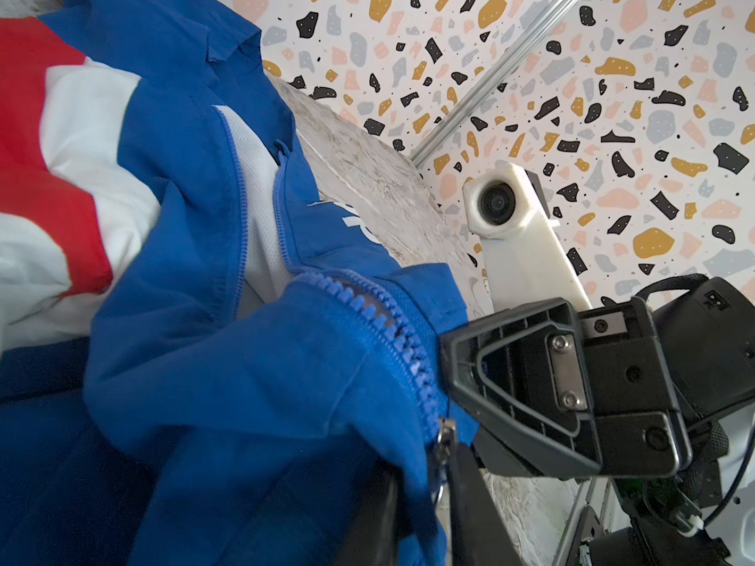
I need to line up with the zipper teeth at (396,332). How far sideways in m? Just the number. Count left as positive. 0.006
Where does the zipper slider sit laterally compared with the fingertips in m? Just the number. Use signs: + is left. -0.006
what's the forward distance to the zipper teeth at (396,332) from the fingertips along the tool axis
(Unit: m) Just the number. 0.016
how much up/down does the arm need to go, in the gripper's frame, to face the zipper teeth at (396,332) straight on
(Unit: m) Just the number. Count down as positive. -0.030
